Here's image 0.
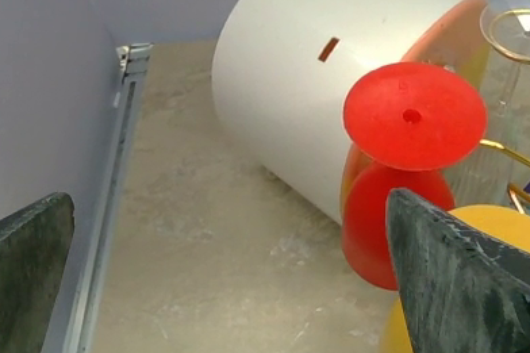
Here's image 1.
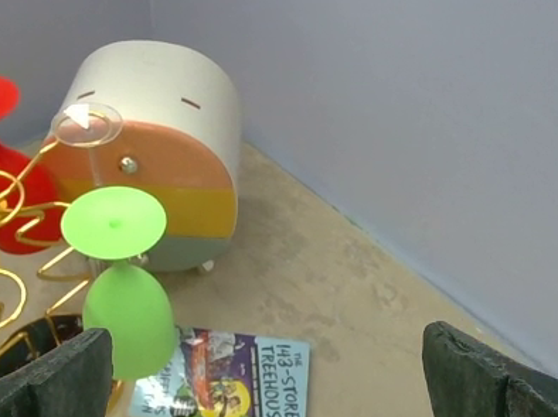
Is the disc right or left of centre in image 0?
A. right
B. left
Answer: A.
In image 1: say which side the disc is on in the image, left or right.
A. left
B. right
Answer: A.
